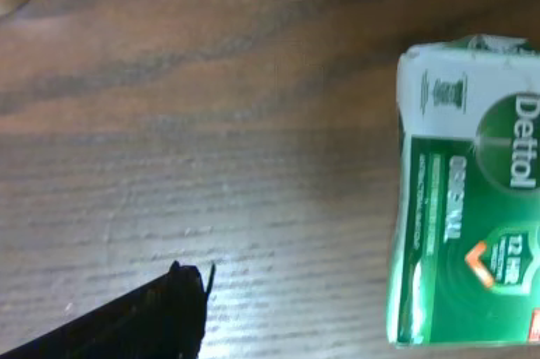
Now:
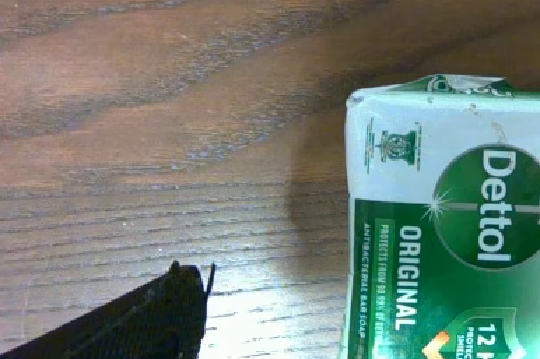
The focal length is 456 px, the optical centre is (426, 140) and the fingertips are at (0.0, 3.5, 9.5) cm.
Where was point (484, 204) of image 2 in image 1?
[516, 140]
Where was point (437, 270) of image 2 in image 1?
[478, 192]
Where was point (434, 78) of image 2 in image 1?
[473, 38]
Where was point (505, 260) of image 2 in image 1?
[531, 184]
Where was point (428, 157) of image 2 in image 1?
[473, 101]
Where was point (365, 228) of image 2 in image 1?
[421, 159]
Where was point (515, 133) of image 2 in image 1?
out of view
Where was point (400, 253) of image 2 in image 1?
[449, 179]
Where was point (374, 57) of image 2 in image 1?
[408, 23]
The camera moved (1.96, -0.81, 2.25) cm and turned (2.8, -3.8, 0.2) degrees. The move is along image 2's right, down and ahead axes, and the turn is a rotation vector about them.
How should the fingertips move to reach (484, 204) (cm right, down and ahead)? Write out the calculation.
Match in image 1: (516, 140)
Lens distortion: small
With the camera's turn undone = (516, 140) rotated by (-2.8, 3.8, -0.2) degrees = (548, 162)
Shift in x = 548 - 484 = 64 px
Pixels from centre = 548 - 426 = 122 px
Depth = (focal length * move right - pixels from centre * move ahead) / shift = (456 * 1.96 - 122 * 2.25) / 64 = (893.76 - 274.5) / 64 = 619.26 / 64 = 9.7 cm
Right of the camera = (x - centre x) * depth / focal length = (484 - 426) * 9.7 / 456 = 1.2 cm
Down from the camera = (y - centre y) * depth / focal length = (204 - 140) * 9.7 / 456 = 1.4 cm
Offset = (right, down, depth) - fingertips = (1.2, 1.4, 9.7) - (0.0, 3.5, 9.5) = (1.2, -2.1, 0.2) cm
Between the fingers? no
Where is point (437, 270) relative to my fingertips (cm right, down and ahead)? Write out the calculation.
Match in image 1: (478, 192)
Lens distortion: small
With the camera's turn undone = (478, 192) rotated by (-2.8, 3.8, -0.2) degrees = (510, 215)
Shift in x = 510 - 437 = 73 px
Pixels from centre = 510 - 426 = 84 px
Depth = (focal length * move right - pixels from centre * move ahead) / shift = (456 * 1.96 - 84 * 2.25) / 73 = (893.76 - 189) / 73 = 704.76 / 73 = 9.7 cm
Right of the camera = (x - centre x) * depth / focal length = (437 - 426) * 9.7 / 456 = 0.2 cm
Down from the camera = (y - centre y) * depth / focal length = (270 - 140) * 9.7 / 456 = 2.8 cm
Offset = (right, down, depth) - fingertips = (0.2, 2.8, 9.7) - (0.0, 3.5, 9.5) = (0.2, -0.7, 0.2) cm
Between the fingers? yes
